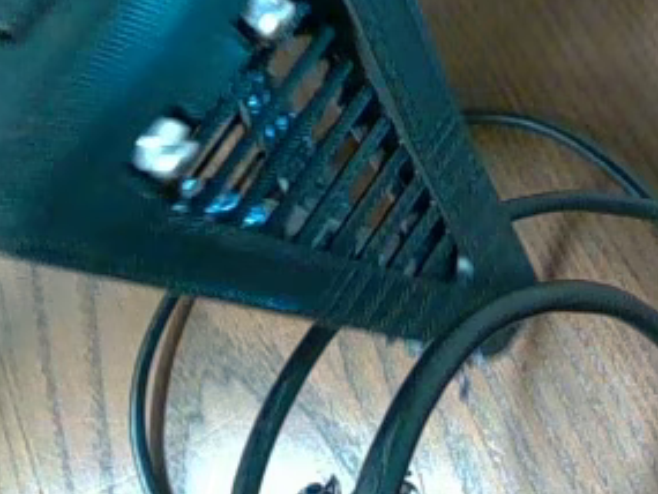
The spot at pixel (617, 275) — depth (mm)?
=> 189 mm.
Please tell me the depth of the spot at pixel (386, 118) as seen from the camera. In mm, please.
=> 100 mm.
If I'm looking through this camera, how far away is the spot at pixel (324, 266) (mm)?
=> 101 mm.
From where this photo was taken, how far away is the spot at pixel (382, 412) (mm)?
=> 198 mm.
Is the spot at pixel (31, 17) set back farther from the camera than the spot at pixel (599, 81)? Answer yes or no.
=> No.
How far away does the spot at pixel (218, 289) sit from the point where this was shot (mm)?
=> 93 mm.
